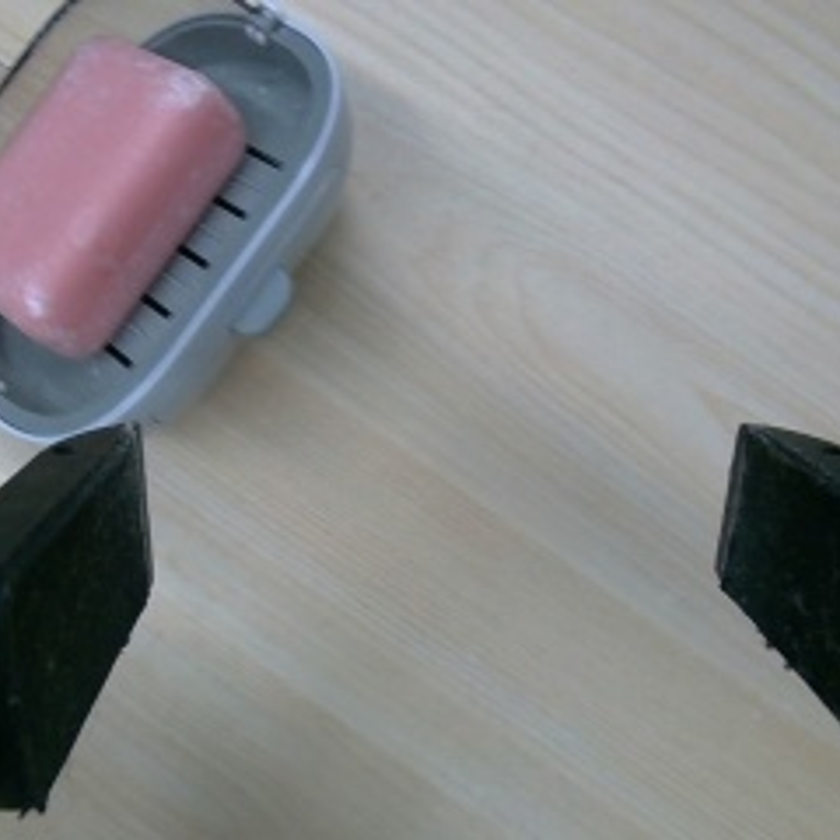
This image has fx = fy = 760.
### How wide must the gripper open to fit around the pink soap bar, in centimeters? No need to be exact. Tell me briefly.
Around 5 centimetres, I'd say.

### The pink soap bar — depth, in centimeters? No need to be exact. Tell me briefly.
Maybe 18 centimetres.

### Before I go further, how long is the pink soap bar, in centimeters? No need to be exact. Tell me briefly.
close to 7 centimetres

